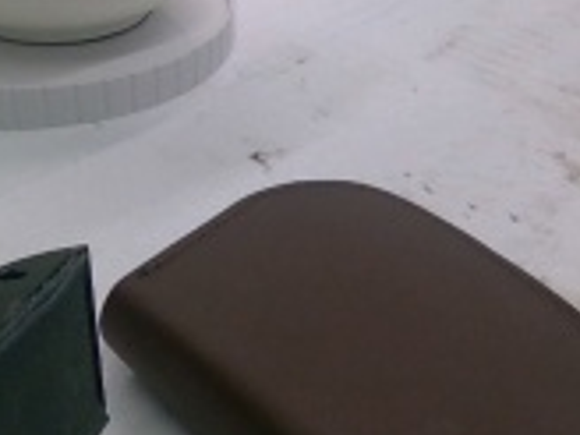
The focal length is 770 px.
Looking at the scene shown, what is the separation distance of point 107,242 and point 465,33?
8.78 inches

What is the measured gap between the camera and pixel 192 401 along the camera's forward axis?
16.2 cm

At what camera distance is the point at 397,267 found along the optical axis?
189mm

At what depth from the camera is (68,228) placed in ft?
0.754

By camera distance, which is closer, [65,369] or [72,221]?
[65,369]

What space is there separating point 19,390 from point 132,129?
0.207m

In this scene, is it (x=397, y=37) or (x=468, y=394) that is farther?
(x=397, y=37)

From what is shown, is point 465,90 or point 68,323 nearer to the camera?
point 68,323

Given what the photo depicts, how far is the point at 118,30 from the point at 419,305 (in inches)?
6.90

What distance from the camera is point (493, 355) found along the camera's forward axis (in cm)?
16.8

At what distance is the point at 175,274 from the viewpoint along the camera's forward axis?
179 millimetres

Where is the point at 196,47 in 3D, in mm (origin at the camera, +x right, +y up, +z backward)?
(-36, 64, -302)

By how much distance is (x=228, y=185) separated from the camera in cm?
25.5

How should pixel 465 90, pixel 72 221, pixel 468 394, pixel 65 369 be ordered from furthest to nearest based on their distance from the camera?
pixel 465 90
pixel 72 221
pixel 468 394
pixel 65 369

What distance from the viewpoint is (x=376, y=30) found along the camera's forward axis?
0.366m

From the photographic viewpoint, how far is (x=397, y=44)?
1.169ft

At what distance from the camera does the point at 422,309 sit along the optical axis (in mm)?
177

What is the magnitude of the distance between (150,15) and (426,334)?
20.1 centimetres

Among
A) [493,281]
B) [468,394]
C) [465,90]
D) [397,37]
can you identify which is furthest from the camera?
[397,37]

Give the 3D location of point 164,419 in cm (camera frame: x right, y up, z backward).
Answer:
(-2.9, -4.7, -17.8)

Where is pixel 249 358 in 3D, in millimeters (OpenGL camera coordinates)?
(-8, -30, -161)

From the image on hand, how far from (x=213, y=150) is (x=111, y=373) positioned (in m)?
0.105

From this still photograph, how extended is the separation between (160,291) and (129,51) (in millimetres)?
146
